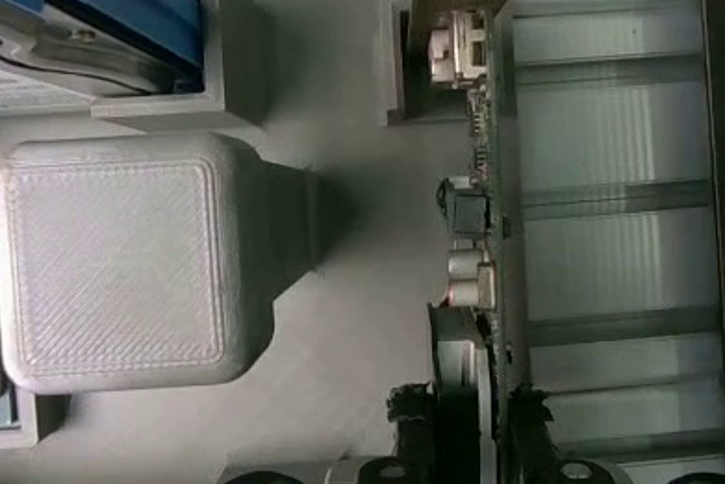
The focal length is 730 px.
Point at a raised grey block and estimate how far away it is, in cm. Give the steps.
Position in the image: (127, 260)
Edge pixels: (150, 136), (167, 386)
Size in pixels = sqrt((167 - 150)^2 + (386 - 136)^2) = 251 px
Actual size: about 2.8 cm
Depth = focal length * actual size / size in pixels = 730 * 2.8 / 251 = 8.1 cm
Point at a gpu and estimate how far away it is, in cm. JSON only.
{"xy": [483, 221], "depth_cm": 15.4}
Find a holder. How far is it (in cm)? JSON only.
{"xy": [236, 54], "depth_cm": 19.2}
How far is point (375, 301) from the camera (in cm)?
22.3
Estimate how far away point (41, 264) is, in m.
0.080
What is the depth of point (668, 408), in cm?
22.9
